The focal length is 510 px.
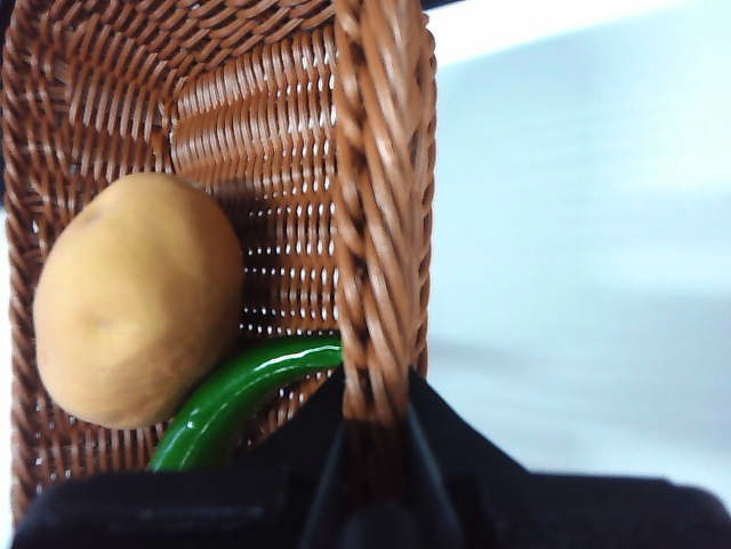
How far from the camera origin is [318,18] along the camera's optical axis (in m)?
0.186

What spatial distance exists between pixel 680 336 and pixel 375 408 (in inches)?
7.44

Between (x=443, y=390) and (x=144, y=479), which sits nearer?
(x=144, y=479)

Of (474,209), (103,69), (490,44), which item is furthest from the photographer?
(490,44)

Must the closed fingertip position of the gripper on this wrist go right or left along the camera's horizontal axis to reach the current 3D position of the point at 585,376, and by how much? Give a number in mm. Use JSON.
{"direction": "right", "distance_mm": 100}

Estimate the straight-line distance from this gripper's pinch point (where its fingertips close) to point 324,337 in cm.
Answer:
4.6

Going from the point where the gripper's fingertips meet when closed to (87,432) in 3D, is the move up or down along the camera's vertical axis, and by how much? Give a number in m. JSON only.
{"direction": "down", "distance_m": 0.035}

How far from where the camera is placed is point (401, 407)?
4.02 inches

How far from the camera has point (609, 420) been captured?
238mm

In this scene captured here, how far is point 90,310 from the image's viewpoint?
152 mm

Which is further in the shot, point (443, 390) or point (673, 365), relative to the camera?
point (443, 390)

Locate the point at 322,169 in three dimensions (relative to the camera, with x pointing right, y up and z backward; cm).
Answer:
(-1.9, 3.7, -18.4)

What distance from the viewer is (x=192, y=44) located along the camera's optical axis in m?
0.211

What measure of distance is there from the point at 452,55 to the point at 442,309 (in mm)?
182

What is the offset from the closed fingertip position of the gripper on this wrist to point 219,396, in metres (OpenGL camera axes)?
(-0.050, -0.010, -0.042)

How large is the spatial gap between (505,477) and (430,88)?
0.281ft

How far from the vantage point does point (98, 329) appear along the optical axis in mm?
153

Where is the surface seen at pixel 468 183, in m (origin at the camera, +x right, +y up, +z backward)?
(0.059, 0.056, -0.321)

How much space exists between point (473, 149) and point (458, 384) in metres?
0.147

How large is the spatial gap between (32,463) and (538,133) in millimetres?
295

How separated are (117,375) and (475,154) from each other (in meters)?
0.244

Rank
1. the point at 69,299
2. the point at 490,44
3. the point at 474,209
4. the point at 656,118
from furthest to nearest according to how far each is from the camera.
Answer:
the point at 490,44 → the point at 474,209 → the point at 656,118 → the point at 69,299

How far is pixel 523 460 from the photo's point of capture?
25.4 cm

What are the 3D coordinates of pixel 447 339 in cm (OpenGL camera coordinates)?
(4.2, -3.8, -29.7)

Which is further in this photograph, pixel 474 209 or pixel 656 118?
pixel 474 209

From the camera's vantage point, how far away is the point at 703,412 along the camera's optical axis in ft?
0.717

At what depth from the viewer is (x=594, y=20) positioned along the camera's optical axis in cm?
30.5
